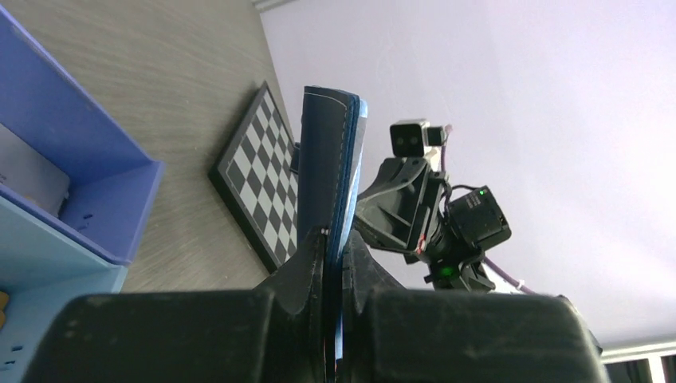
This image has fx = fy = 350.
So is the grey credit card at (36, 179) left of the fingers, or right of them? left
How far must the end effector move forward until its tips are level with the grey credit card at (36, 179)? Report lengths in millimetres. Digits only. 50
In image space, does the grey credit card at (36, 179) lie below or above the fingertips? above
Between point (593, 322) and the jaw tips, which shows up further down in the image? point (593, 322)
